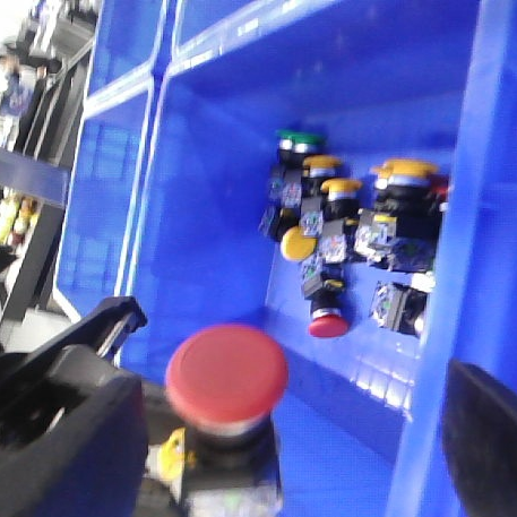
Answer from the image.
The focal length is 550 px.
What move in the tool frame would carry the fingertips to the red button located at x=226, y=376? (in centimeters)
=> 2.0 cm left, then 2.6 cm down, then 5.5 cm forward
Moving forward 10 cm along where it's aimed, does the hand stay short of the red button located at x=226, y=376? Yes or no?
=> No
